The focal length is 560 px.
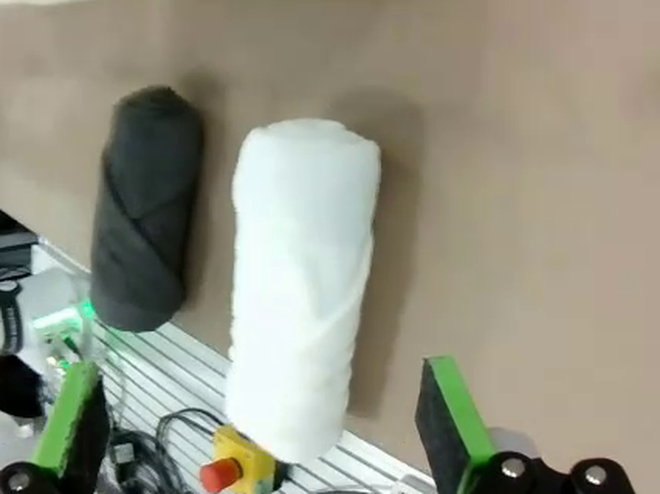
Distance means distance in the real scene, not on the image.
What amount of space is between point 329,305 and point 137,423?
675 mm

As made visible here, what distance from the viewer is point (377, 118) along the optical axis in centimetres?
35.8

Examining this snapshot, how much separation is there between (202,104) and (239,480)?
442mm

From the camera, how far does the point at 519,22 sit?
0.291 metres

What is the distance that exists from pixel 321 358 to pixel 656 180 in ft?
0.714

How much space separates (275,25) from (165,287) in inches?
9.14

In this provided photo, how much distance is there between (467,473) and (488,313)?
239 mm

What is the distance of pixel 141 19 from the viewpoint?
1.622ft

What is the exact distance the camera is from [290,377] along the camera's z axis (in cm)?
33.9

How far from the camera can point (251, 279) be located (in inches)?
13.22

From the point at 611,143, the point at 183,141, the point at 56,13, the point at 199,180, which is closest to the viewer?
the point at 611,143

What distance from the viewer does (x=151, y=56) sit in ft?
1.614

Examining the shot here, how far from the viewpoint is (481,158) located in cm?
32.0

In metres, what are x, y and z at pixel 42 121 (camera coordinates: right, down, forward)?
(-0.366, -0.161, 0.643)

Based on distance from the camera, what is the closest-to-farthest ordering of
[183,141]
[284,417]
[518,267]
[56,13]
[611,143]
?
[611,143] → [518,267] → [284,417] → [183,141] → [56,13]

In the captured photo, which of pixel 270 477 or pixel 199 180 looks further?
pixel 270 477

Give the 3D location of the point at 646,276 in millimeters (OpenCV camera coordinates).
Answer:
(171, 17, 270)

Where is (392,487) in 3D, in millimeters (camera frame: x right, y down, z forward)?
(72, 258, 570)

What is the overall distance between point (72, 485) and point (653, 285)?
284 millimetres

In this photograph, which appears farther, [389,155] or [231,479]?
[231,479]

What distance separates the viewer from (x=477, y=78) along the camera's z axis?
0.312 meters

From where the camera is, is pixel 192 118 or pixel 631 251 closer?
pixel 631 251

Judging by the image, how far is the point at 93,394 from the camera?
11.8 cm
